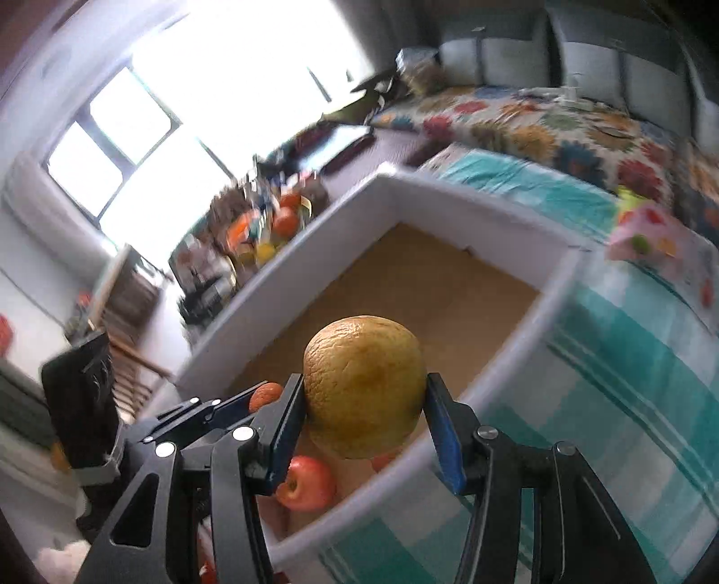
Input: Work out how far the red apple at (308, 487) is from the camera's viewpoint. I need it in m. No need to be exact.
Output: 0.23
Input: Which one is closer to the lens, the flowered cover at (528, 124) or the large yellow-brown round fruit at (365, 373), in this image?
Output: large yellow-brown round fruit
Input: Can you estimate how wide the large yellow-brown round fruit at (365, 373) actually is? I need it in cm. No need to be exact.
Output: 5
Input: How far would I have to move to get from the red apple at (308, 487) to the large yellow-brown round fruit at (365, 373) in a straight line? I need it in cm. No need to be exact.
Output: 21
